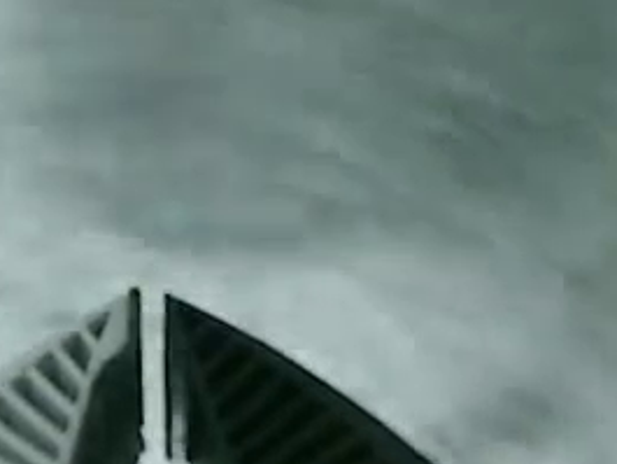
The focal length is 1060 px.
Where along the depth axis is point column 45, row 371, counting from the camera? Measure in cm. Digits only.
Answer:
10.4
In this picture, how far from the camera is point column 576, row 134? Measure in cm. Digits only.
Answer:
12.0
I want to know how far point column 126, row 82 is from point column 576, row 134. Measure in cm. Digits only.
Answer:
5.1
